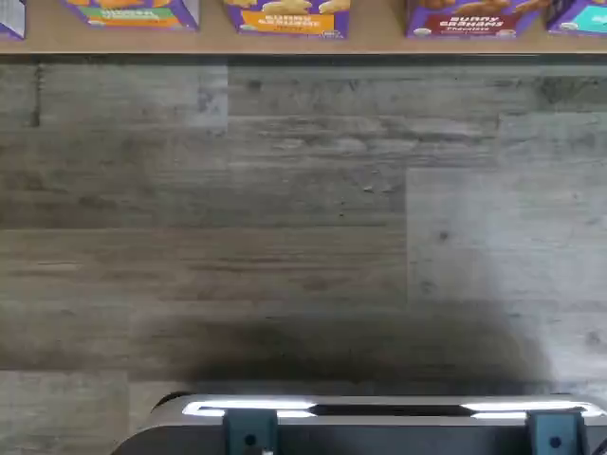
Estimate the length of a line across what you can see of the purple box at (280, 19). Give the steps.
Real span ≈ 13.6 cm
Endpoints: (231, 19), (348, 19)
Span in the image = 348 - 231 = 117 px
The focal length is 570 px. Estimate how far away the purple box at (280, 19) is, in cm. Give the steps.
Distance from the camera = focal length × real span / span in the image = 570 × 13.6 / 117 = 66.3 cm
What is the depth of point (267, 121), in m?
0.793
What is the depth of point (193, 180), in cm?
79.6
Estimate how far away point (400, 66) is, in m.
0.789
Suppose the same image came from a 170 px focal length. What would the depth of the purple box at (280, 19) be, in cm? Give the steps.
Distance from the camera = focal length × real span / span in the image = 170 × 13.6 / 117 = 19.8 cm
